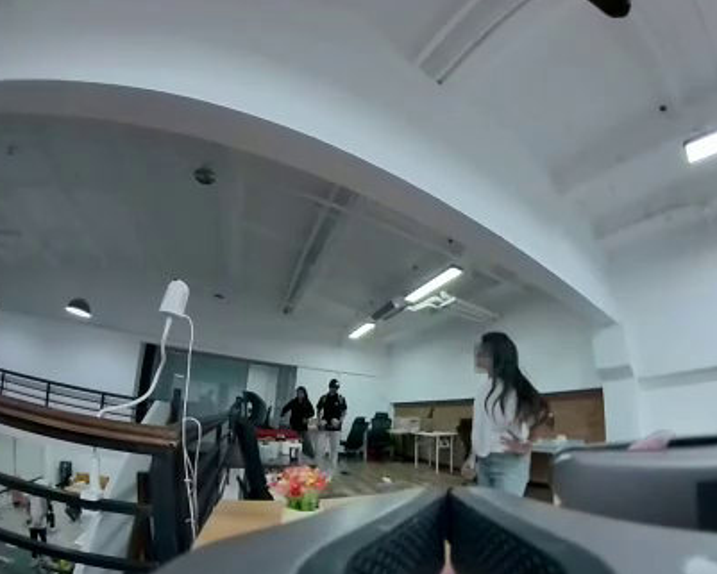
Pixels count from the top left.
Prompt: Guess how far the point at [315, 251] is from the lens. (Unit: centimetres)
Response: About 403.9 centimetres from the camera.

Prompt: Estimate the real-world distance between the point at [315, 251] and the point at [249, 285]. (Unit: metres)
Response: Roughly 1.934 metres.

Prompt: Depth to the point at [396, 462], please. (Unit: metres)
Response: It's about 4.562 metres away.

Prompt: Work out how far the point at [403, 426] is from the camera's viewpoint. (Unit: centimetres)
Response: I'd estimate 501.7 centimetres.

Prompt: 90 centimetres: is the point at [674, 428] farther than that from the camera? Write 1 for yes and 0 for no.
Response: 1

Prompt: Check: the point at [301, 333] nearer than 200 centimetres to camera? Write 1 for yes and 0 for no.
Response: 0

